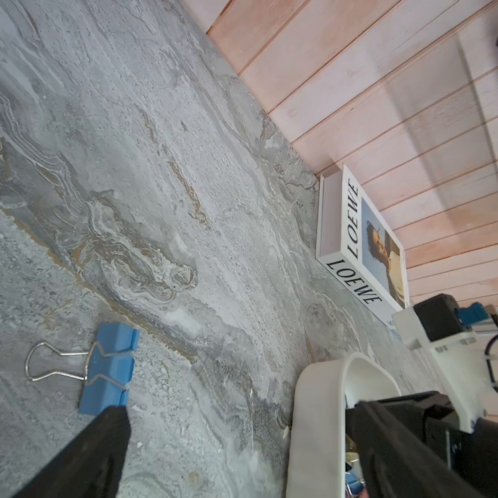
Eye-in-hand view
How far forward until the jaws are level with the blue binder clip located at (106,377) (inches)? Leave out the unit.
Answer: 2
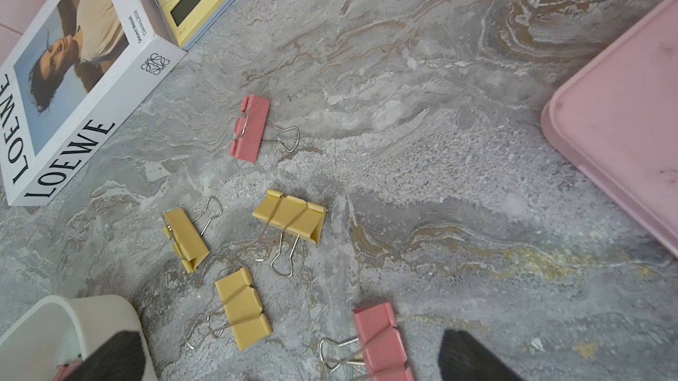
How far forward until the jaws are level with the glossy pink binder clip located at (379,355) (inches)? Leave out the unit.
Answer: 3
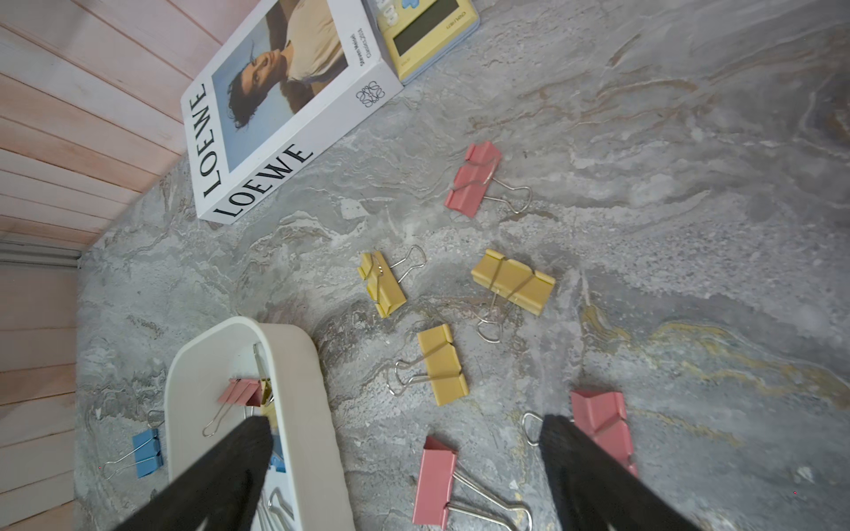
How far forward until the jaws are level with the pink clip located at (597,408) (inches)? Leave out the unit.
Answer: 2
